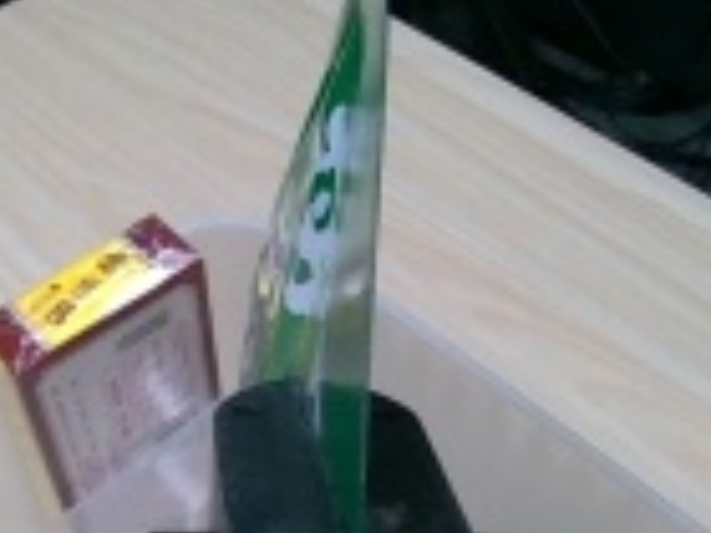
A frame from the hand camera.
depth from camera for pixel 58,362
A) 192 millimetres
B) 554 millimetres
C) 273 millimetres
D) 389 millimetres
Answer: C)
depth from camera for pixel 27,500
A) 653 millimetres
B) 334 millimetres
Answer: B)
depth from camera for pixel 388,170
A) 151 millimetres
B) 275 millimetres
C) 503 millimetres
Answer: C)
